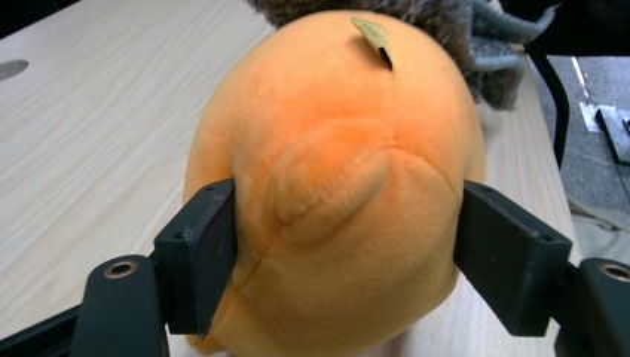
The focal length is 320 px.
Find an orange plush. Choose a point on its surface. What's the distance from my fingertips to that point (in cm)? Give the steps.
Where the fingertips would meet: pixel (342, 200), depth ≈ 11.4 cm
Orange plush: pixel (343, 139), depth ≈ 7.6 cm
Ahead = object depth - fingertip depth = 7.6 - 11.4 = -3.8 cm
Right of the fingertips ≈ -0.3 cm
Down from the fingertips ≈ -1.7 cm
Distance = √(ahead² + right² + down²) = √((-3.8)² + (-0.3)² + (-1.7)²) = 4.2 cm
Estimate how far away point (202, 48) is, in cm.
33.9
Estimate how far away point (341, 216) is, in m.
0.074
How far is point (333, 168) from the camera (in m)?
0.073
